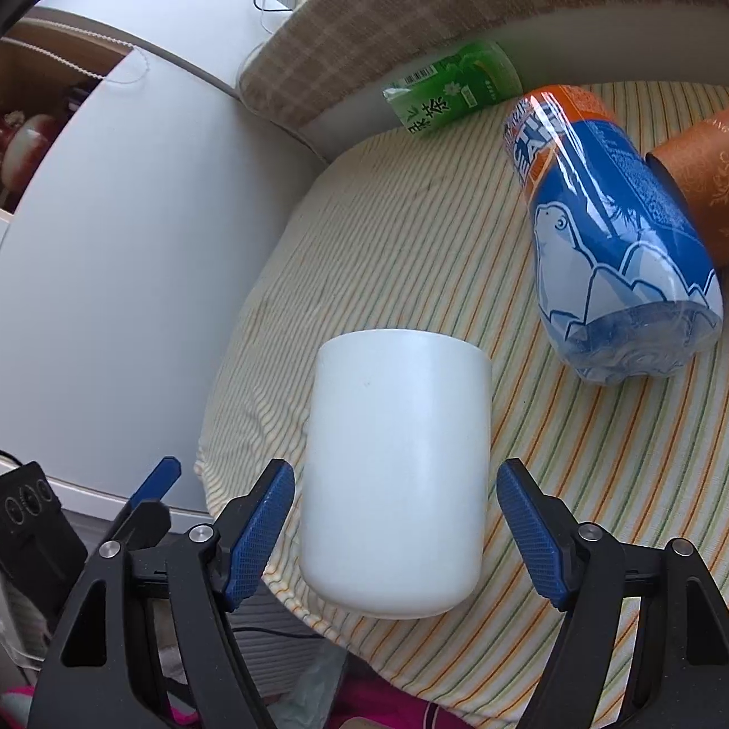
please estimate depth for the white cup
Measure in centimeters. Number only.
Answer: 9.0
In this image, is the white cup narrower than 2 cm? Write 1 for yes and 0 for no.
Answer: 0
